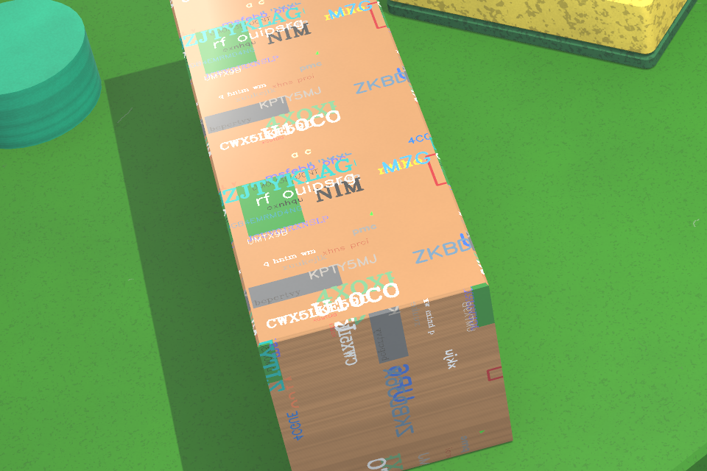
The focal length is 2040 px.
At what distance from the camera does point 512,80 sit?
0.762 meters

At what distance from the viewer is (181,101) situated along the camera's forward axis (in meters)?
0.784

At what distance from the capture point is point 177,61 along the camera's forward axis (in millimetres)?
802

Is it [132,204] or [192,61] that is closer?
[192,61]

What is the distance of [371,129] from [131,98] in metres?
0.173

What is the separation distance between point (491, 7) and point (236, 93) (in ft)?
0.468

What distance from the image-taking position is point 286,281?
601 millimetres

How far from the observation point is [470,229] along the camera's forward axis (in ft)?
2.321

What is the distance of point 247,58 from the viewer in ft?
2.233

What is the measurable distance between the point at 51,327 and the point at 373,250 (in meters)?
0.152

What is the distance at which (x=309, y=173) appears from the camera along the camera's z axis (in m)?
0.634

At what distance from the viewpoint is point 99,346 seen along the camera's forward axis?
27.34 inches

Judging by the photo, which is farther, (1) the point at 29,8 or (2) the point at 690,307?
(1) the point at 29,8

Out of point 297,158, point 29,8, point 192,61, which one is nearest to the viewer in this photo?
point 297,158

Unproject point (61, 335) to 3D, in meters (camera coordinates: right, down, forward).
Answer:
(-0.101, 0.035, 0.701)

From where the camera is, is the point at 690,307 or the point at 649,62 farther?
the point at 649,62

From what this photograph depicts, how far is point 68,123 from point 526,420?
237 millimetres

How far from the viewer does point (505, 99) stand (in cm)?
75.4

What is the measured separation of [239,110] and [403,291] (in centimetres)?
10.5

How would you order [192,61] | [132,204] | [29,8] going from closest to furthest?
[192,61] → [132,204] → [29,8]

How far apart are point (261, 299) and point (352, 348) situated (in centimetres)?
3.1

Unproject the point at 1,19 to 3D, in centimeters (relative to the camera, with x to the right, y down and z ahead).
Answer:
(-13.7, -8.4, 79.4)

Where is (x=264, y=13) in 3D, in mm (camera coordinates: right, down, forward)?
(-31, -76, 697)
